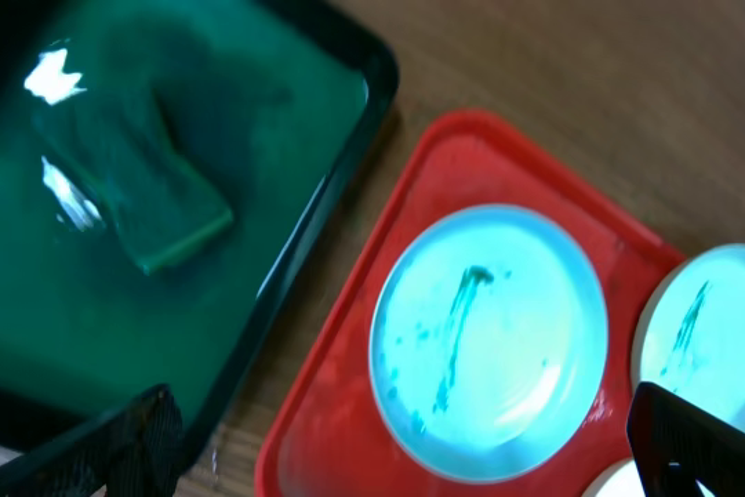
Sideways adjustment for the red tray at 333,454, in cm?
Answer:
4.6 centimetres to the left
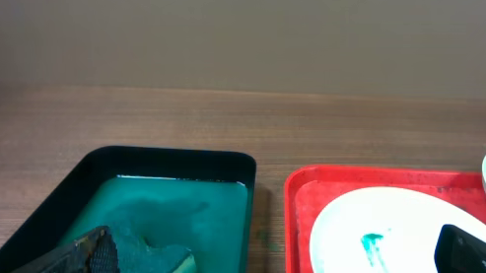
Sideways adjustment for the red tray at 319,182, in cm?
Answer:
5.0 centimetres to the right
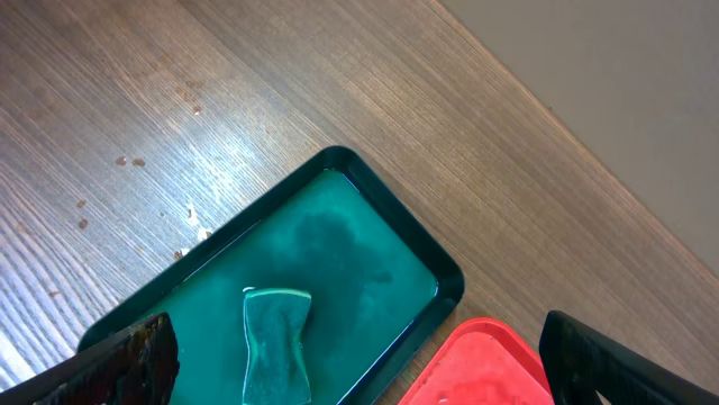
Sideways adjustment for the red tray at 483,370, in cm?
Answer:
12.0 centimetres to the right
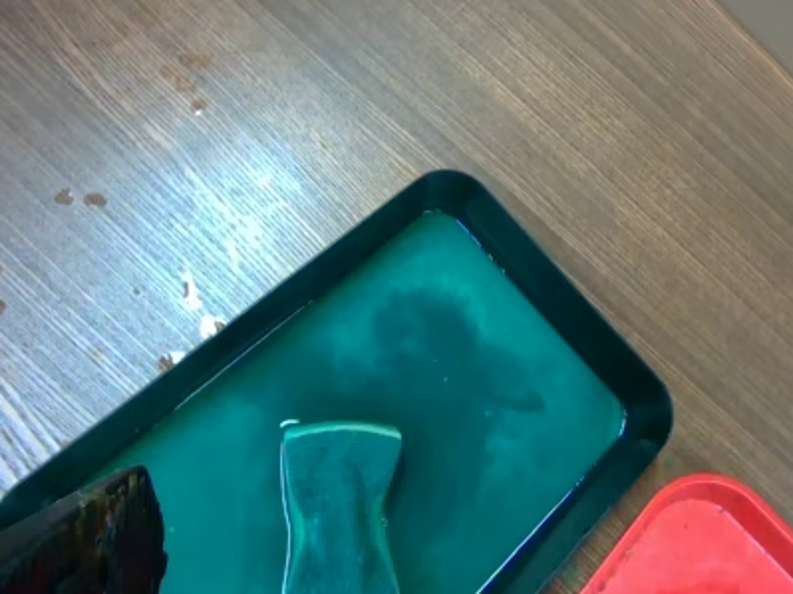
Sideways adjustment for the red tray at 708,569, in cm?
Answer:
12.2 centimetres to the right
